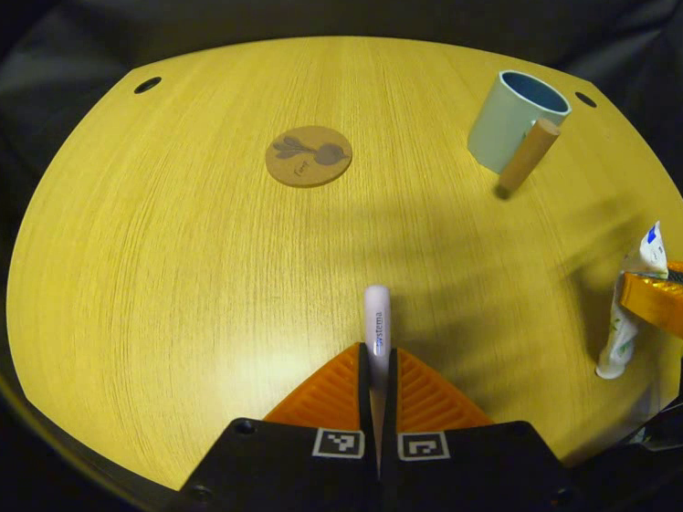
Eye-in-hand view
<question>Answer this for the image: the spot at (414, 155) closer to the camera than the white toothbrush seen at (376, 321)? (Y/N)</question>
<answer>N</answer>
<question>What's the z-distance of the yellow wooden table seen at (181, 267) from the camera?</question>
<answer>Approx. 20.5 cm</answer>
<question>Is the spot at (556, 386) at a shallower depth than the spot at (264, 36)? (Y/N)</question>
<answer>Y</answer>
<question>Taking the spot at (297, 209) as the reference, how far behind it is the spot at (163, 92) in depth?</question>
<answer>Approx. 8.0 cm</answer>
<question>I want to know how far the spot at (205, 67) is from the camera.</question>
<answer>Approx. 32.4 cm</answer>
